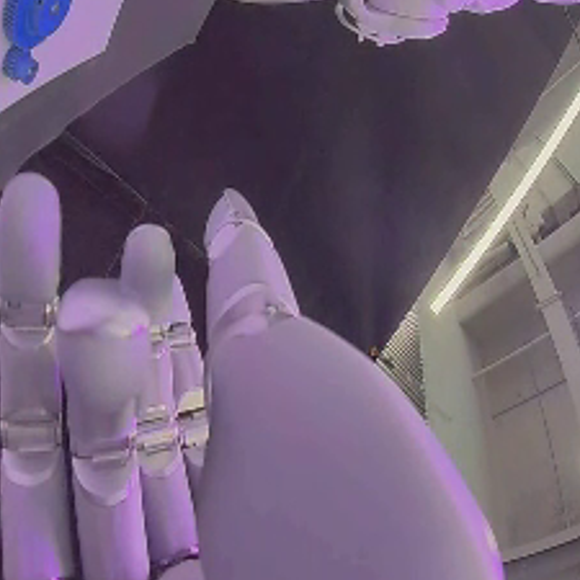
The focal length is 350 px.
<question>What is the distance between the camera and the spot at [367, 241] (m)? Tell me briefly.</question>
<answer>1.050 metres.</answer>
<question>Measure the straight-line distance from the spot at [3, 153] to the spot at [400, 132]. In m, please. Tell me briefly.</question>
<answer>Roughly 0.918 metres.</answer>
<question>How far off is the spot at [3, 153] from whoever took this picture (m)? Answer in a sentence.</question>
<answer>I'd say 0.239 metres.</answer>
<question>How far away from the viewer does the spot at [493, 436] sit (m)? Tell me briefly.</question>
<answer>2.204 metres or so.</answer>
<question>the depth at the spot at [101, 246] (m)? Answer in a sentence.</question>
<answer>The camera is 0.749 metres from the spot at [101, 246].</answer>
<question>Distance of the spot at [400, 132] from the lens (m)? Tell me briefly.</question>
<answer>Around 0.924 metres.</answer>
